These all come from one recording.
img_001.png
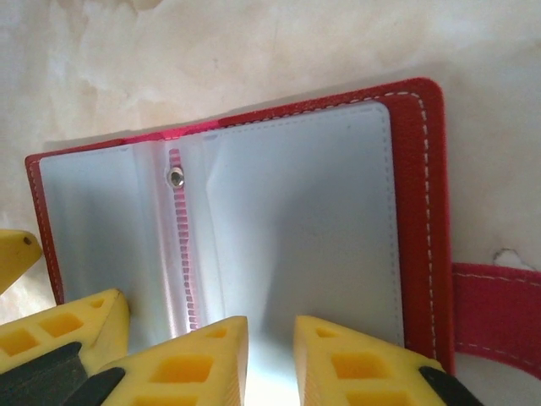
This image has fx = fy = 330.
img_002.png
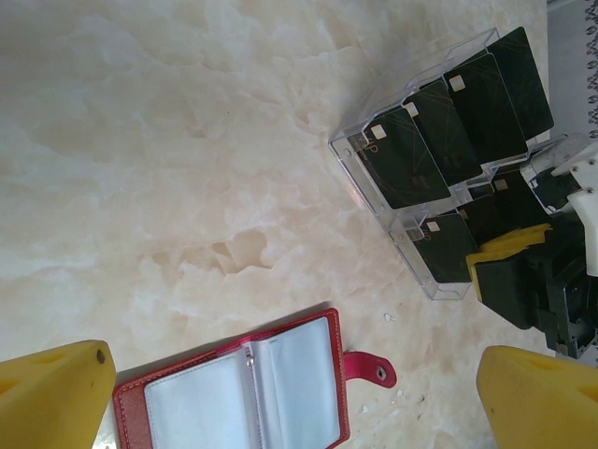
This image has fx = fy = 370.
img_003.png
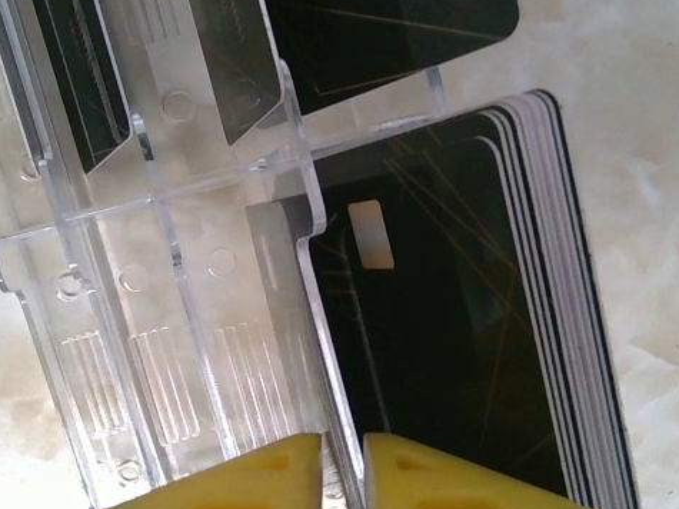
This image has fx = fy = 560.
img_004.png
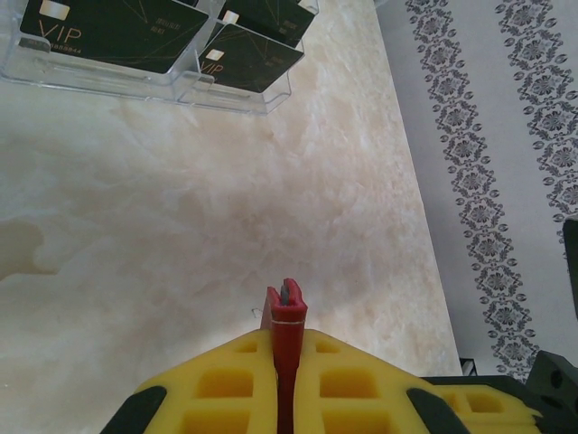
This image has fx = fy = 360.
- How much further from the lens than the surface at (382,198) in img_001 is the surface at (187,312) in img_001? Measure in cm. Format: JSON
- {"estimate_cm": 3.8}
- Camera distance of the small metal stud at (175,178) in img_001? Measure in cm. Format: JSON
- {"estimate_cm": 10.9}
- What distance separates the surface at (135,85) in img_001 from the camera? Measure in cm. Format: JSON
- {"estimate_cm": 11.6}
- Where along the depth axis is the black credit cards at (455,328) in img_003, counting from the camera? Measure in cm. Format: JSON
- {"estimate_cm": 8.0}
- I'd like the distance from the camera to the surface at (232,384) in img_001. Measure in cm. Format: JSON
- {"estimate_cm": 6.9}
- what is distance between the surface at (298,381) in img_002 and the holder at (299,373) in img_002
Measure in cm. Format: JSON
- {"estimate_cm": 0.5}
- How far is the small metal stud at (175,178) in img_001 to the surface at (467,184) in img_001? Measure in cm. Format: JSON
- {"estimate_cm": 8.3}
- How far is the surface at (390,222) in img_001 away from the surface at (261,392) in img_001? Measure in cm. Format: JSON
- {"estimate_cm": 7.2}
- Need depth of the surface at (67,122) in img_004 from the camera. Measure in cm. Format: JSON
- {"estimate_cm": 18.5}
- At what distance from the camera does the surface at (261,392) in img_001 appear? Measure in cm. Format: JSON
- {"estimate_cm": 10.9}
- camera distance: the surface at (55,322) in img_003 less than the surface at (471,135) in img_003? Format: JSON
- {"estimate": false}
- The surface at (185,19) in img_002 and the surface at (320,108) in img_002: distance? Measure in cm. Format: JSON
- {"estimate_cm": 11.2}
